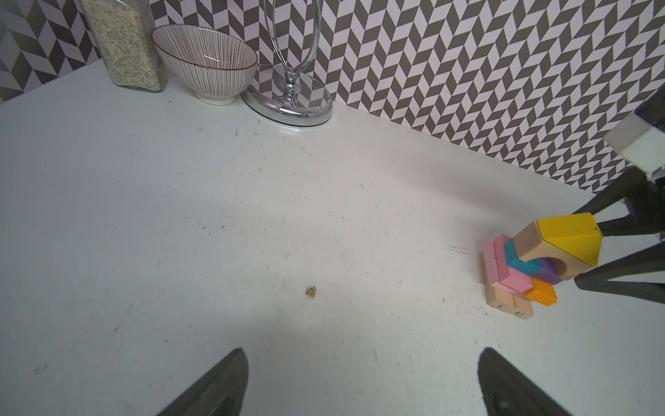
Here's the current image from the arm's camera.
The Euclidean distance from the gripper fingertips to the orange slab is 0.250m.
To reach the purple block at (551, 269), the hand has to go right.
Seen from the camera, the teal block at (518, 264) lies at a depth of 0.252m.
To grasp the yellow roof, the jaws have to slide right.
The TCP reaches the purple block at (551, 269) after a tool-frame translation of 0.209m right, 0.062m down and 0.140m forward.
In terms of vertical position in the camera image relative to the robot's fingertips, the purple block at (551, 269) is further up.
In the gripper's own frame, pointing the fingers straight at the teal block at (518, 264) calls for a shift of 0.176m right and 0.059m down.
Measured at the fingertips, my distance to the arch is 0.234m.
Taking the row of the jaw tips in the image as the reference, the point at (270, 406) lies below it.
